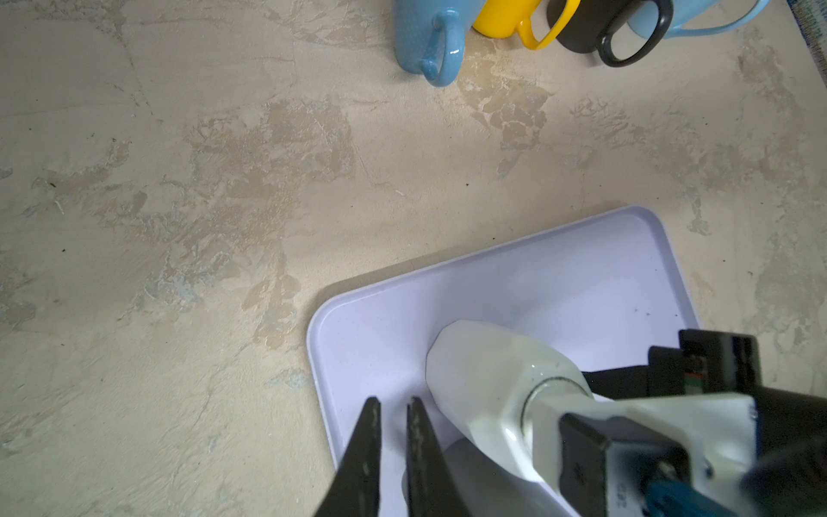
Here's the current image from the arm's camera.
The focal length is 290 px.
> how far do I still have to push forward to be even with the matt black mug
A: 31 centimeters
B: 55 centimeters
A
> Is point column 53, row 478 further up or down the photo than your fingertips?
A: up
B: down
B
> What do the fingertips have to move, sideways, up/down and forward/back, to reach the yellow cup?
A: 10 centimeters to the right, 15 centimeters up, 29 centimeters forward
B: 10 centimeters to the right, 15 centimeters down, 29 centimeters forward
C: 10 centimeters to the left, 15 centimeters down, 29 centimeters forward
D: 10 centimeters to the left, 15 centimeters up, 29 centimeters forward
A
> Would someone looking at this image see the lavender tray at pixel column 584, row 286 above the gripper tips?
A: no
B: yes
B
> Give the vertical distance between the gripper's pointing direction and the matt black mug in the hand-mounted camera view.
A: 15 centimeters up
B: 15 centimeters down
A
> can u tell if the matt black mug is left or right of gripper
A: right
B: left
A
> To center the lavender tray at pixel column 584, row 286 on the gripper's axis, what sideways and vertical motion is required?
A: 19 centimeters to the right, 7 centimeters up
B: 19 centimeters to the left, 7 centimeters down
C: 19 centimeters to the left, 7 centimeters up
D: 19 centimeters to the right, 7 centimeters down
D
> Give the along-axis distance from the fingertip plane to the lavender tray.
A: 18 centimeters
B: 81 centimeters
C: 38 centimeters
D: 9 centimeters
A
